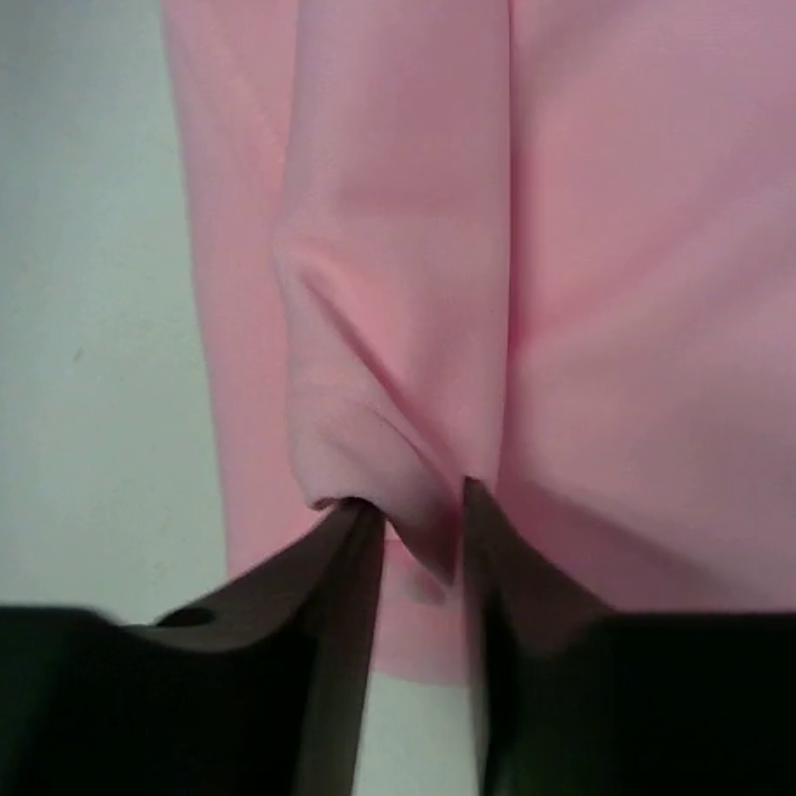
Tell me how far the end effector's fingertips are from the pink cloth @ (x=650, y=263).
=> about 8.1 cm
